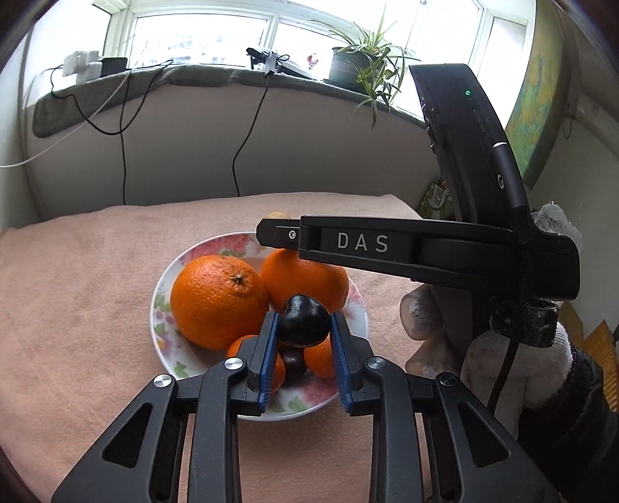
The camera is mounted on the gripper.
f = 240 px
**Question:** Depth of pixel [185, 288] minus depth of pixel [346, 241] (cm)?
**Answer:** ~5.6 cm.

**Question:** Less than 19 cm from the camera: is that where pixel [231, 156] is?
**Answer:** No.

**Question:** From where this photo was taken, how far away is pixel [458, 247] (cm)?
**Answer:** ~6.1 cm.

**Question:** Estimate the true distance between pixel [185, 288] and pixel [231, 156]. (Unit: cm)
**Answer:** ~35.5 cm.

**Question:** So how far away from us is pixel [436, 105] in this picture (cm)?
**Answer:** ~7.3 cm.

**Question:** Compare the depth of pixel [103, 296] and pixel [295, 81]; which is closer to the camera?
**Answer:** Pixel [103, 296].

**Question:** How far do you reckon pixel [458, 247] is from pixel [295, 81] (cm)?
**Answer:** ~45.9 cm.

